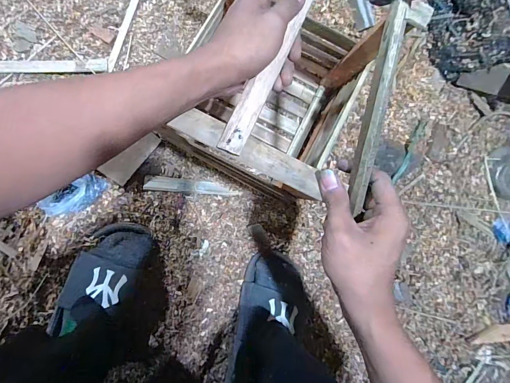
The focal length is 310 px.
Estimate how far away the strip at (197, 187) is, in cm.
55.2
